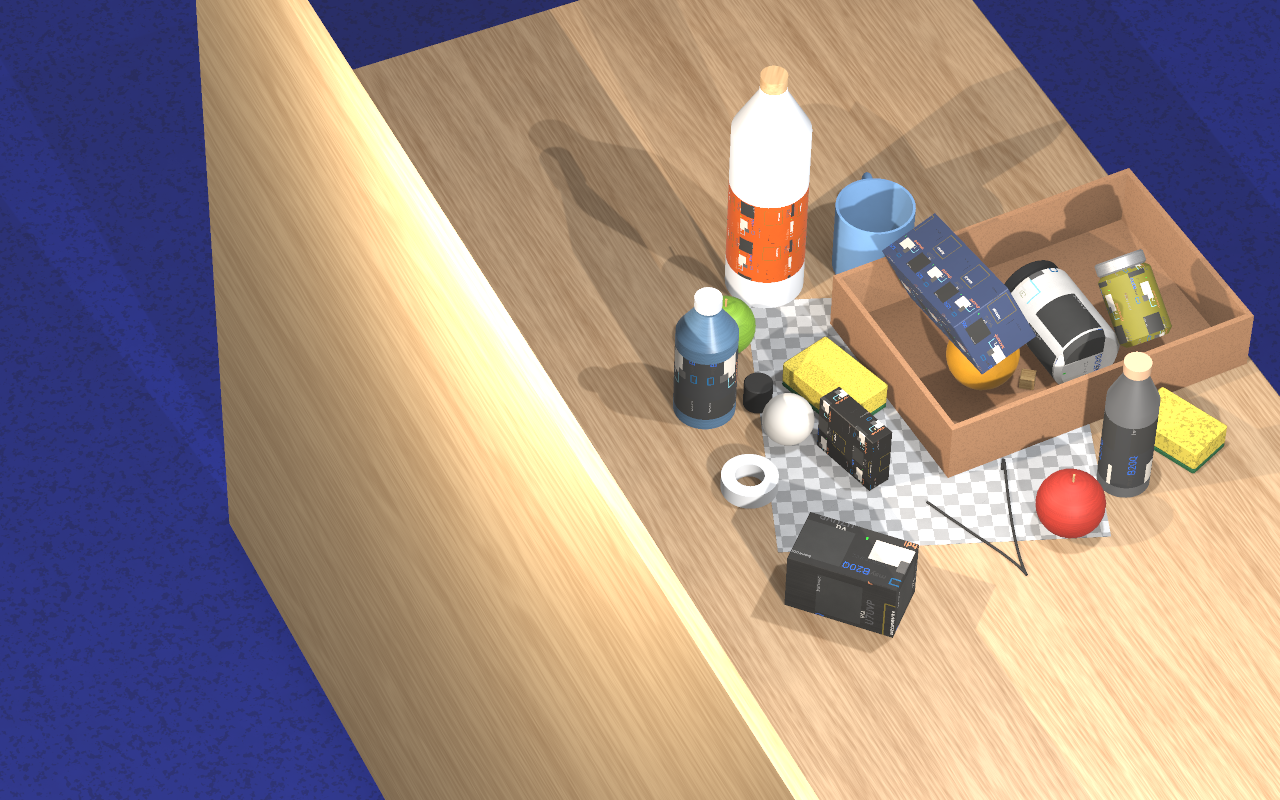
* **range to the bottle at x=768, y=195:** 5.4 metres
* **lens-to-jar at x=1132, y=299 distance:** 5.3 metres
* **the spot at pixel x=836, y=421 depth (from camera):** 5.3 metres
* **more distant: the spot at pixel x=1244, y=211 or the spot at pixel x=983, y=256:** the spot at pixel x=1244, y=211
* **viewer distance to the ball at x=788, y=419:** 5.3 metres
